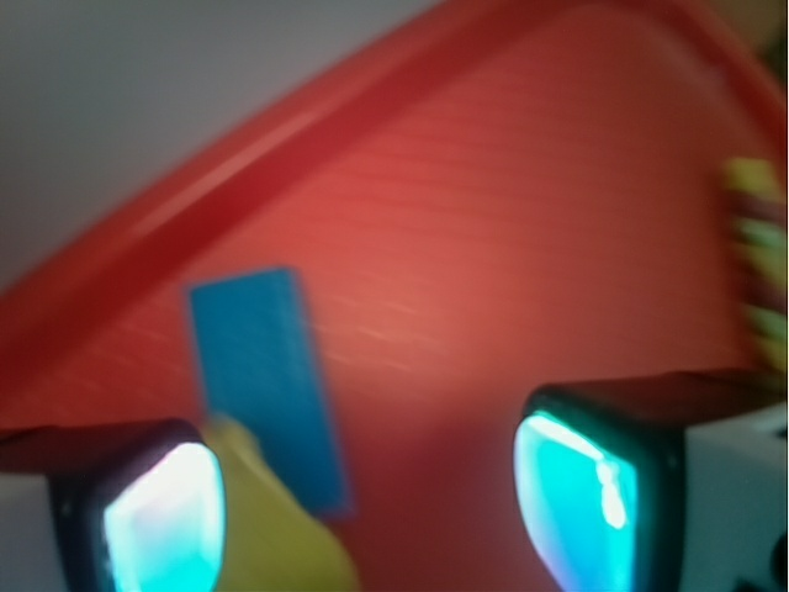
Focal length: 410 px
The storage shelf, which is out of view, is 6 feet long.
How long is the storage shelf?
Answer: The storage shelf is 6 feet long.
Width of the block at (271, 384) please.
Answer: about 28 mm
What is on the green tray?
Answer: The tray is red, not green.
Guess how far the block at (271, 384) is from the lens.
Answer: about 105 mm
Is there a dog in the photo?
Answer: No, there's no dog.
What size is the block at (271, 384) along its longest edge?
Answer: about 55 mm
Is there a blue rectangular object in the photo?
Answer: Yes, a blue rectangular object is lying on the red surface.
